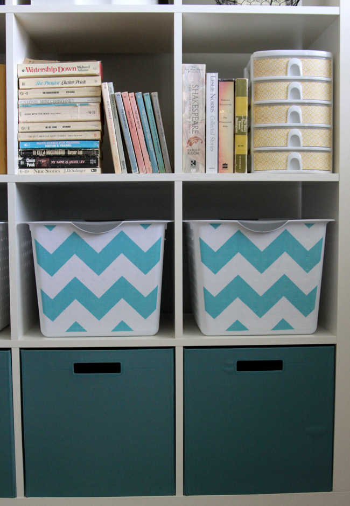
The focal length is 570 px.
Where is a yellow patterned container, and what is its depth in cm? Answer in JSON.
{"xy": [292, 137], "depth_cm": 124.7}
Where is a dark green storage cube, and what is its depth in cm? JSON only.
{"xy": [98, 422], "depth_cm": 123.7}
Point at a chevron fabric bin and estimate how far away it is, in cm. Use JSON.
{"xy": [256, 276], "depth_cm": 124.5}
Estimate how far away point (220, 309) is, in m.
1.249
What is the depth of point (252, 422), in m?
1.246
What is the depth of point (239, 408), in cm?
124.5
